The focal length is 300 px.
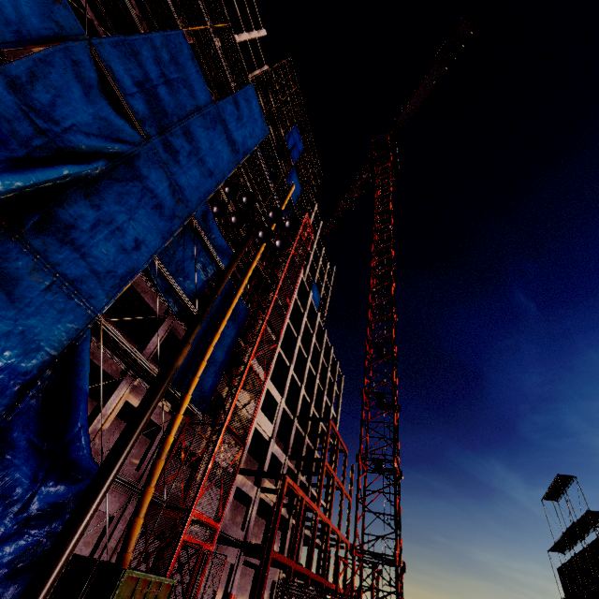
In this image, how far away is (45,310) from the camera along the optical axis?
988 centimetres

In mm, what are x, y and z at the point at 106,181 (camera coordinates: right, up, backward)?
(-7945, 4867, -12312)

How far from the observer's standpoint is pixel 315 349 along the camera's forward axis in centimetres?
4278

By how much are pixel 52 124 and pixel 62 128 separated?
0.29 metres

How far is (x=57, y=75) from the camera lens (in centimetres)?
1067

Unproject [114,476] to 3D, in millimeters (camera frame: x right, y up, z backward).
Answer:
(-3240, -3109, -5250)

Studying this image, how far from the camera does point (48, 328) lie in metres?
9.90

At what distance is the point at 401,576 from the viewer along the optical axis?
17.4 m

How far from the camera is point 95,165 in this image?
37.5 feet

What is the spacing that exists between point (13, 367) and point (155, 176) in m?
10.1

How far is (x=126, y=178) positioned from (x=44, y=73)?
3.97 meters

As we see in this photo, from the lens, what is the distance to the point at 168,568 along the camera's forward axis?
12.1 metres

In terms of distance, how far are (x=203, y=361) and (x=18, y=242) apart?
9125mm

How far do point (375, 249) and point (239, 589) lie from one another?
37736 mm

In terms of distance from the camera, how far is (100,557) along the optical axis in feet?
40.9

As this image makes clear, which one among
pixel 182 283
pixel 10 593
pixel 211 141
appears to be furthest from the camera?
pixel 211 141

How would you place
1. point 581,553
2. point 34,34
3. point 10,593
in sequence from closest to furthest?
point 10,593, point 34,34, point 581,553

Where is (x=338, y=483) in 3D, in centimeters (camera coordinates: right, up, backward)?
(415, -1967, -3203)

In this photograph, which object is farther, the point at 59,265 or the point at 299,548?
the point at 299,548

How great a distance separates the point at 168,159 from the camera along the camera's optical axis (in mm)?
15742

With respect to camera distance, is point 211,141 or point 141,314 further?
point 211,141

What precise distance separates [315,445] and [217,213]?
34883 millimetres

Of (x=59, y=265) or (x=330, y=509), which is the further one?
(x=330, y=509)
